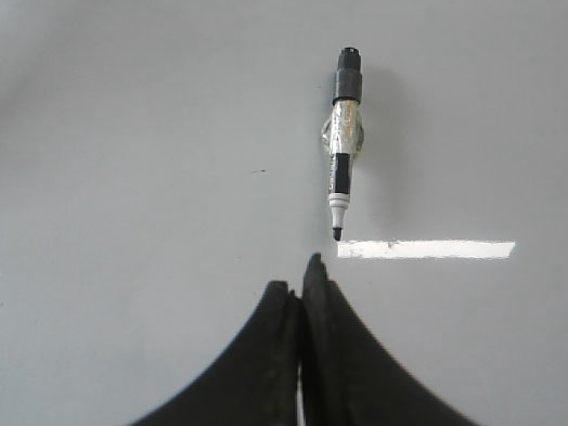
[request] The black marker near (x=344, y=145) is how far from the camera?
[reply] 0.350 meters.
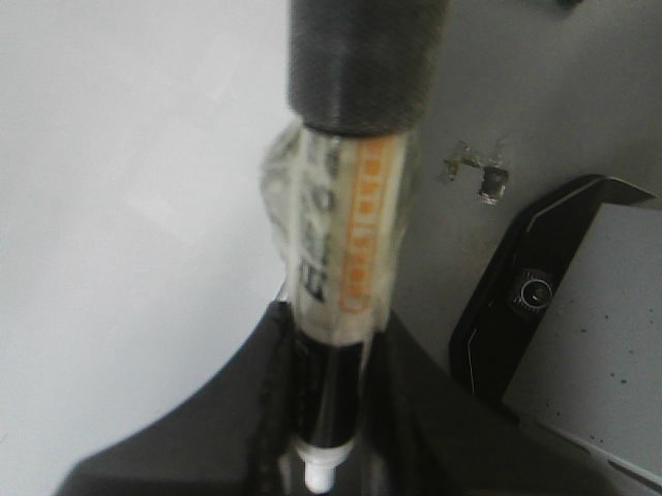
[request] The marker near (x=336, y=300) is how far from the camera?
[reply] 0.095 meters.
